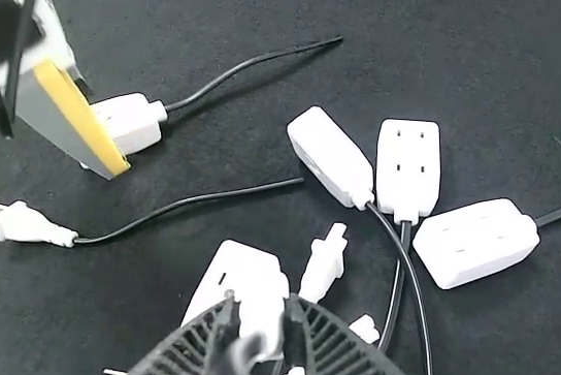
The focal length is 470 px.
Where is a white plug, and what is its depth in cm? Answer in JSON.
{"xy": [466, 244], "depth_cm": 20.4}
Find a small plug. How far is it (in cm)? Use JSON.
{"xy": [325, 268], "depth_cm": 20.6}
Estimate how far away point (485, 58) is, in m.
0.278
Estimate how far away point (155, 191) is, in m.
0.255
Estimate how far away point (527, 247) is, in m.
0.204
